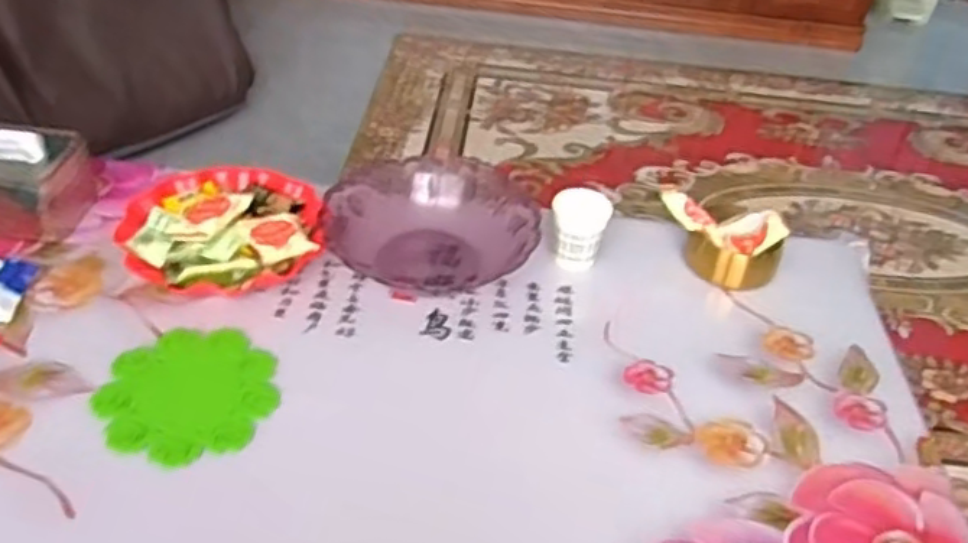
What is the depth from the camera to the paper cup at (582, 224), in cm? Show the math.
Opposite edges: (581, 187), (581, 271)
Physical size across the line of sight ≈ 10.2 cm
Apparent size = 271 - 187 = 84 px
Focal length ≈ 850 px
Depth = focal length * physical size / apparent size = 850 * 10.2 / 84 = 103.2 cm
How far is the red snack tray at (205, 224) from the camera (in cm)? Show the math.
Opposite edges: (113, 233), (323, 233)
Physical size across the line of sight ≈ 24.8 cm
Apparent size = 323 - 113 = 210 px
Depth = focal length * physical size / apparent size = 850 * 24.8 / 210 = 100.4 cm
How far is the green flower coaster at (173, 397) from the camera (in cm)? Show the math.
Opposite edges: (90, 398), (280, 397)
Physical size across the line of sight ≈ 19.0 cm
Apparent size = sqrt((280 - 90)^2 + (398 - 397)^2) = 190 px
Depth = focal length * physical size / apparent size = 850 * 19.0 / 190 = 85.0 cm
